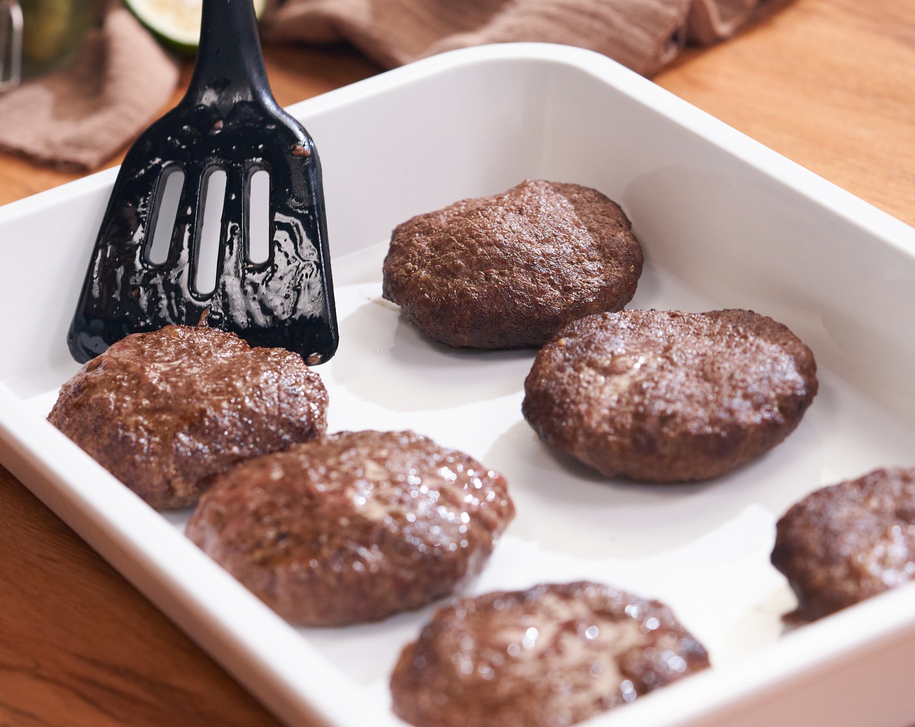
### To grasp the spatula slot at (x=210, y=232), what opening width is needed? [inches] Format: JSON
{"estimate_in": 0.3}

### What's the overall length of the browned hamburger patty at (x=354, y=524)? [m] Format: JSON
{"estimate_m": 0.089}

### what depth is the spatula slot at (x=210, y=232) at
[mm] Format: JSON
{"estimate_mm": 622}

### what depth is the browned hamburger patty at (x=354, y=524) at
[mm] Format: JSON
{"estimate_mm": 486}

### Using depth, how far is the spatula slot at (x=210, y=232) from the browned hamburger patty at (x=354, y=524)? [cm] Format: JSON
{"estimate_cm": 17.3}

